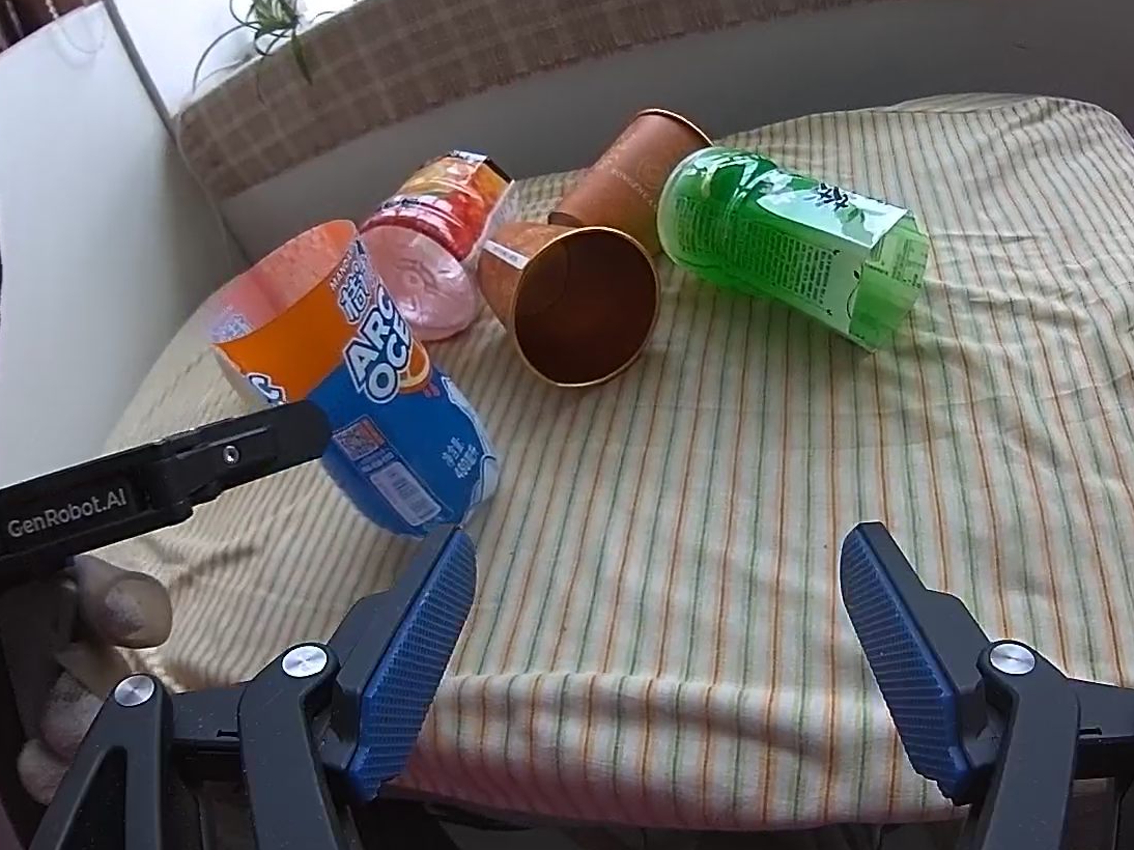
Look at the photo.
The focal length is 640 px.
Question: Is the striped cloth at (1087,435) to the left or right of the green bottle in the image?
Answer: right

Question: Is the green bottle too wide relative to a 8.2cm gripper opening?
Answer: nope

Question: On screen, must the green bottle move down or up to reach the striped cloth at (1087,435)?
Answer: down

